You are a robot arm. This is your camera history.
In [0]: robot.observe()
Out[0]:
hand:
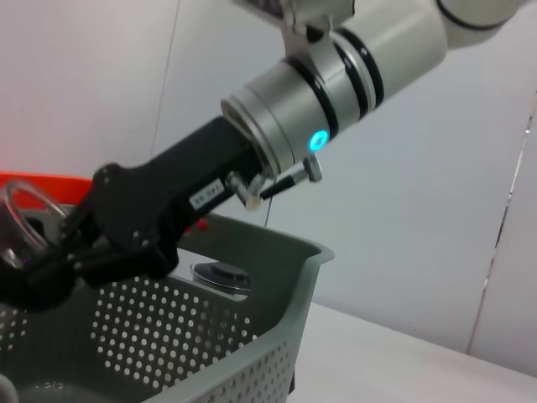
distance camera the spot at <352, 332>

78.3 centimetres.

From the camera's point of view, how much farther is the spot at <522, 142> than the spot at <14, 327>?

36.5 centimetres.

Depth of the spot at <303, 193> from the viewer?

91.8 centimetres.

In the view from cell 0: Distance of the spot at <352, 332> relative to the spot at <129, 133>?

50.3 centimetres.

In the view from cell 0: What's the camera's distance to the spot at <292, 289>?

37.9 centimetres.

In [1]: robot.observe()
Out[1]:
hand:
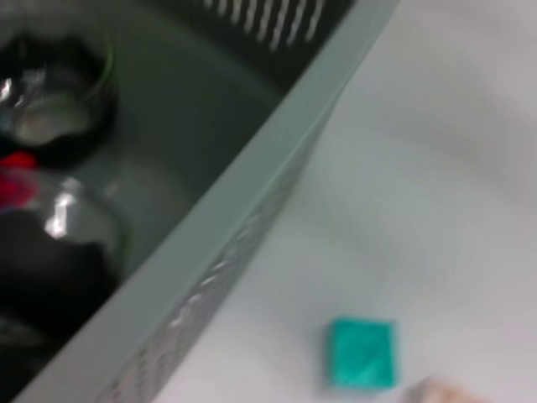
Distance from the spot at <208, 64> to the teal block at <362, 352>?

19.9 centimetres.

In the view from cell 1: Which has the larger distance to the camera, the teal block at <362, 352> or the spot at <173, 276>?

The teal block at <362, 352>.

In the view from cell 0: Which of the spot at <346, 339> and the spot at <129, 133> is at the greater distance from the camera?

The spot at <129, 133>.

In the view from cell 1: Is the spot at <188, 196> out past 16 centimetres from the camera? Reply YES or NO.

YES.

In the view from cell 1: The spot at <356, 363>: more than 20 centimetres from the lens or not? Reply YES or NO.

YES.

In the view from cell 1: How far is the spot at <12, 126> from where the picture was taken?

25.9 centimetres.

